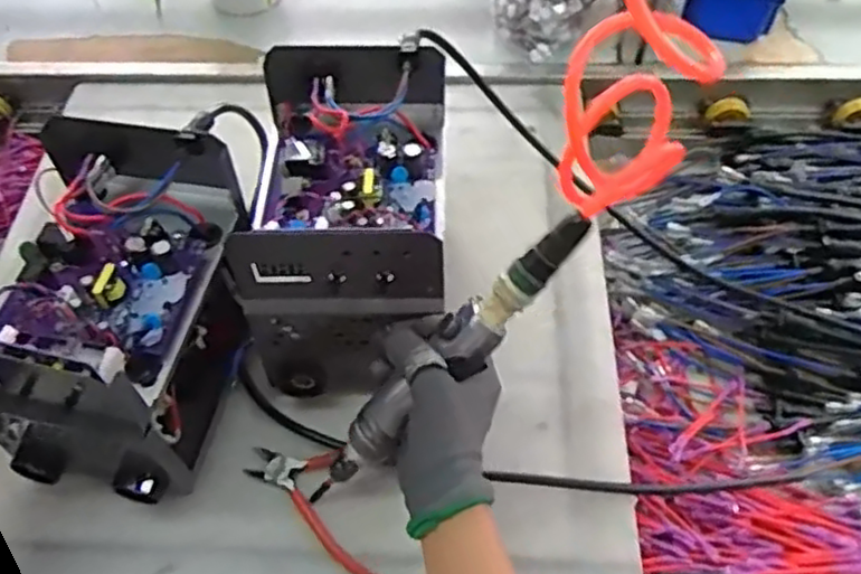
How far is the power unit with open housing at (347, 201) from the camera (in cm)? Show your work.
Edges: (324, 45), (320, 395)
True size: about 29.3 cm
Size in the image = sqrt((324 - 320)^2 + (395 - 45)^2) = 350 px
Focal length: about 760 px
Distance = focal length * true size / size in the image = 760 * 29.3 / 350 = 63.6 cm
